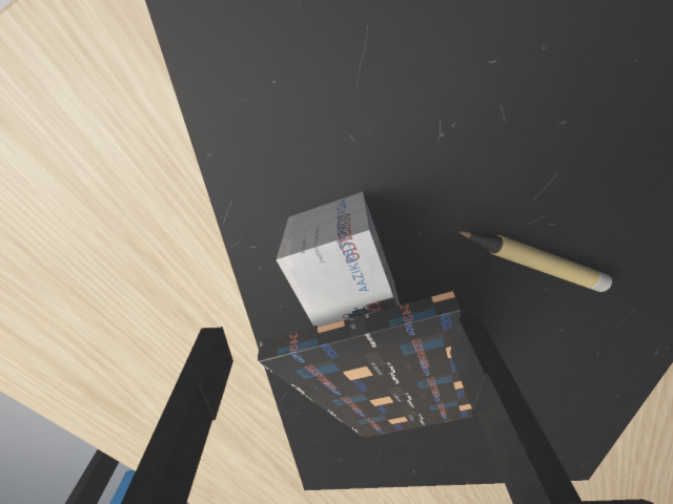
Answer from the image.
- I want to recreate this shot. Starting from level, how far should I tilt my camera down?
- 58 deg
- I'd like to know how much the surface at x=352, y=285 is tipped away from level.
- 0 deg
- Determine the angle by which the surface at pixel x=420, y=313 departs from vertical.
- 17 deg
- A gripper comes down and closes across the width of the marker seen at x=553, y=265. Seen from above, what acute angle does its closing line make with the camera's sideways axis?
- 70 deg
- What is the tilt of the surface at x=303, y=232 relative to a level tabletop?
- 90 deg
